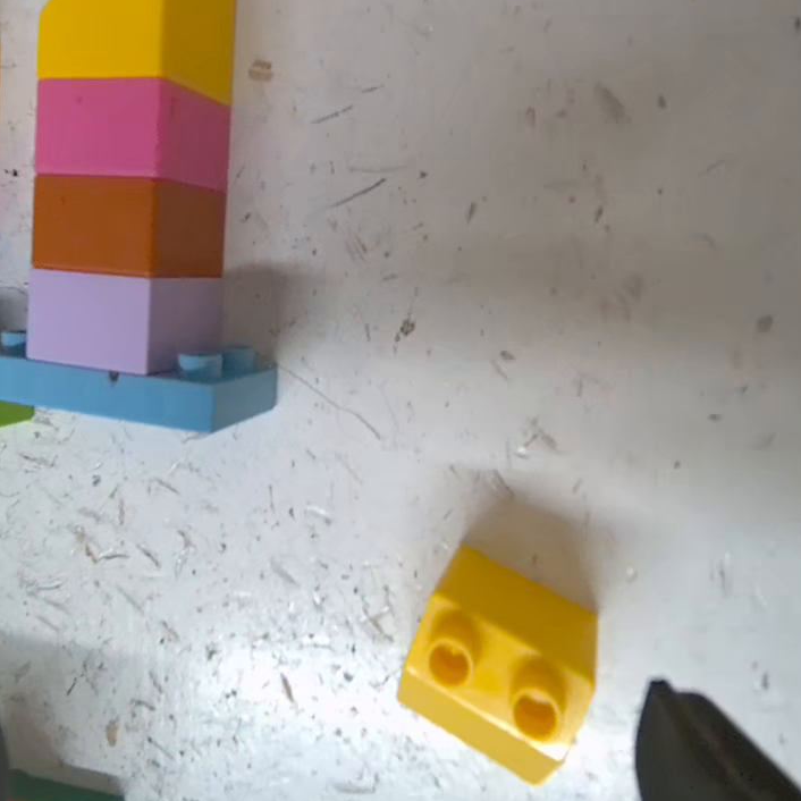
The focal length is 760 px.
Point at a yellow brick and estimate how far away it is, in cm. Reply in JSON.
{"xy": [505, 651], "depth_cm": 14.3}
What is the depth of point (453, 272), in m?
0.167
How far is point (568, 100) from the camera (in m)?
0.158
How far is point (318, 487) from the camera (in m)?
0.180
